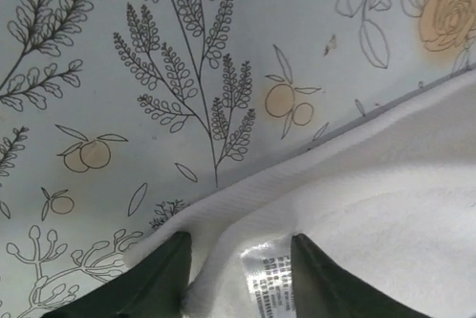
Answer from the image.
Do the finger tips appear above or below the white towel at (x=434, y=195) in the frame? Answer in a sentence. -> In the frame, the finger tips are below the white towel at (x=434, y=195).
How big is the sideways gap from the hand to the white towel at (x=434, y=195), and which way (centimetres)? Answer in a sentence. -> The off-center distance of the white towel at (x=434, y=195) from the gripper centerline is 8.1 cm right.
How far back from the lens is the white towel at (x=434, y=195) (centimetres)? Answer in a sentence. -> The camera sees the white towel at (x=434, y=195) at a depth of 17.2 cm.
